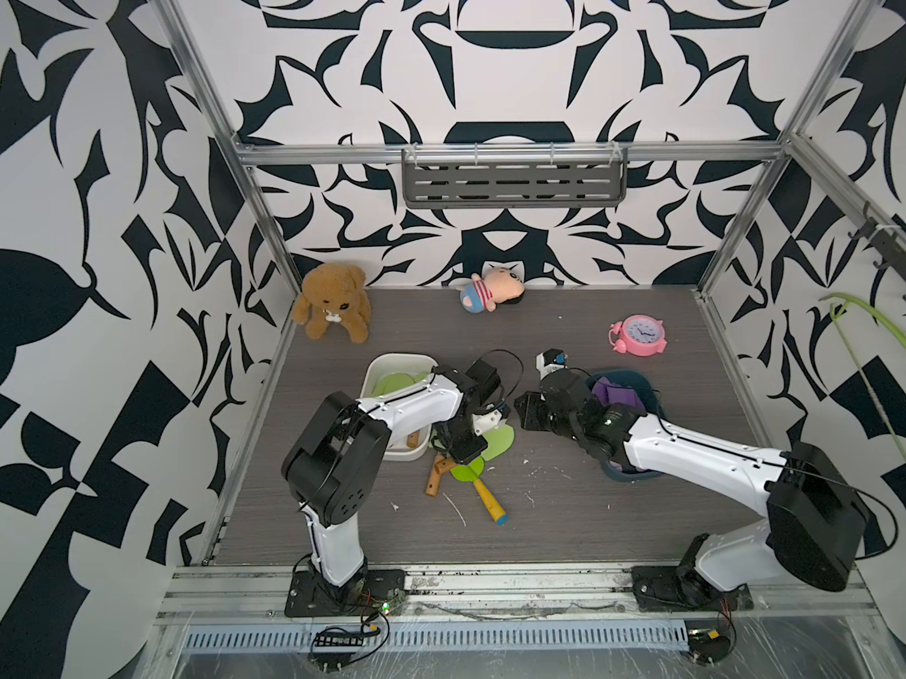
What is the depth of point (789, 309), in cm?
94.5
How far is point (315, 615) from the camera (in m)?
0.735
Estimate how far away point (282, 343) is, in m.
1.172
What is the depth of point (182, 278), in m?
0.807
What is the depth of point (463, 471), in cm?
88.4
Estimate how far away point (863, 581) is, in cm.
77.2
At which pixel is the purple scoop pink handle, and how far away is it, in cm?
(604, 392), 95.7 cm
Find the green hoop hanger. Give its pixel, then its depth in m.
(835, 308), 0.802 m
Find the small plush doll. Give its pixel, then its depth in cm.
(501, 285), 113.4 cm
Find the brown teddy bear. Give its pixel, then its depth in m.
(333, 292), 0.971 m
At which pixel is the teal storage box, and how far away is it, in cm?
(651, 400), 95.8 cm
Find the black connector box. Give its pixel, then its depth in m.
(704, 644), 0.728 m
